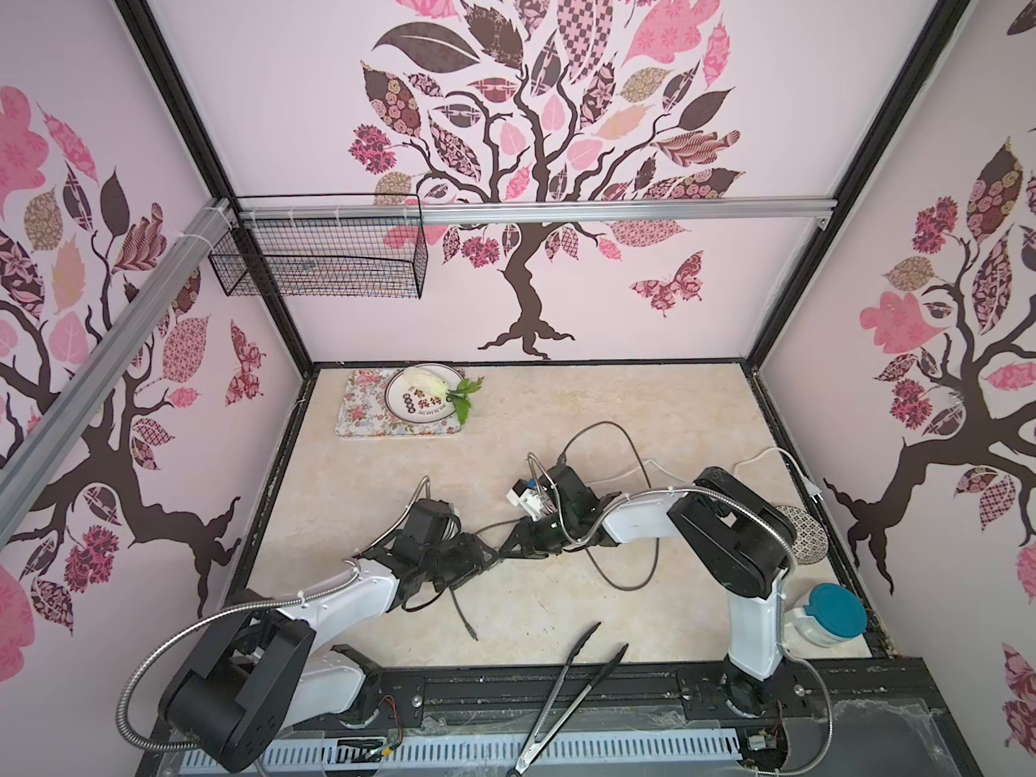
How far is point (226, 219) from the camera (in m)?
0.872
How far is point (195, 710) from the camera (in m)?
0.415
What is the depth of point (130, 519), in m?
0.693
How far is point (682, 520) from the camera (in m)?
0.533
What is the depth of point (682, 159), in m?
0.896
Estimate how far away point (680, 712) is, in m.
0.741
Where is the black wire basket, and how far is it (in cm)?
(320, 239), 94.9 cm
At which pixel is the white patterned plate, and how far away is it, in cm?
(419, 393), 116.2 cm
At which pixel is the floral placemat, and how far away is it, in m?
(363, 411), 1.133 m
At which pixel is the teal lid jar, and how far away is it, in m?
(831, 615), 0.770 m
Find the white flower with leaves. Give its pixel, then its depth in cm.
(430, 379), 112.6 cm
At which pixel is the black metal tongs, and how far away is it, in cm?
(557, 721), 71.8 cm
